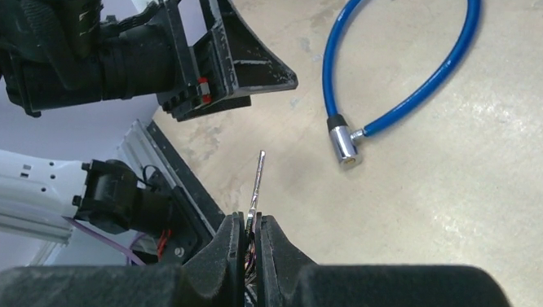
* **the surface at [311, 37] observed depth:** 50.6 centimeters
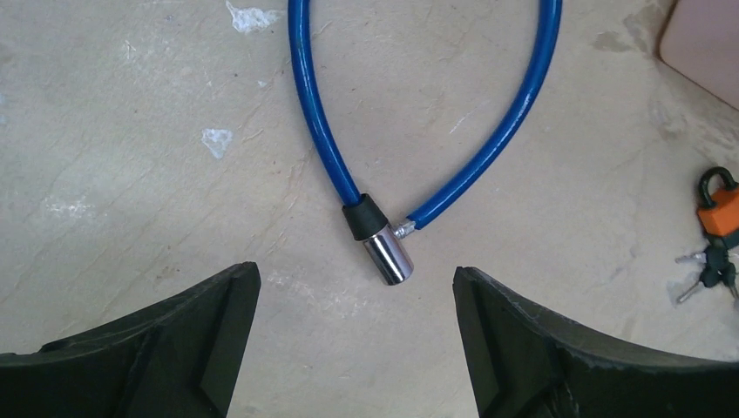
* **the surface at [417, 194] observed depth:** 25.7 centimeters
